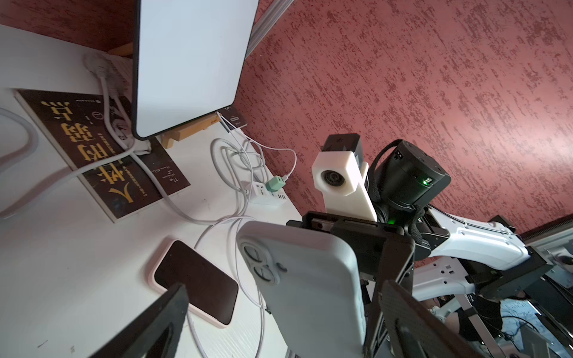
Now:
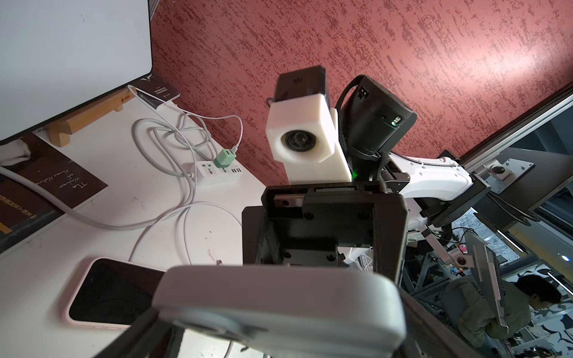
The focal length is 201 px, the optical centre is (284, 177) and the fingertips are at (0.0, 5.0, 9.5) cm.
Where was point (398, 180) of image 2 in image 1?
[436, 234]
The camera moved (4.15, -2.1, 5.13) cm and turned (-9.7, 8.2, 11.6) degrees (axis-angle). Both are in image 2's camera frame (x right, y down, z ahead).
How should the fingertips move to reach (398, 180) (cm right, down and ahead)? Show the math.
Match in image 1: (436, 234)
Lens distortion: small, but non-square pixels can throw off triangulation
Depth ~ 26.5 cm
Right of the camera = (x - centre x) * depth / focal length = (398 - 284) * 26.5 / 201 = 15.0 cm
Down from the camera = (y - centre y) * depth / focal length = (180 - 177) * 26.5 / 201 = 0.4 cm
From the fingertips = (right, down, depth) - fingertips = (15.0, 0.4, 26.5) - (0.0, 5.0, 9.5) = (15.0, -4.6, 17.0) cm
Would the fingertips close on that exact spot? no
